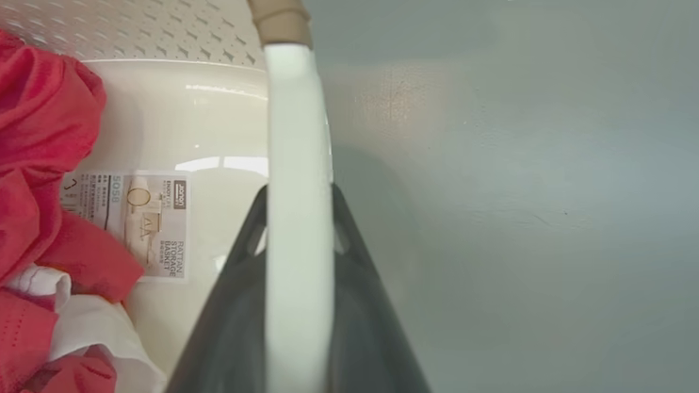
How far into the scene is pixel (73, 145), counting from the camera in millimeters? Number only. Answer: 191
How far into the scene is pixel (8, 88), counting from the camera in millimeters? Number only. Answer: 172
How far into the scene is pixel (33, 169), counting from the camera in millimeters? Number only. Answer: 180
How far into the scene is pixel (193, 71), counting from the camera in millimeters? Number only. Answer: 209
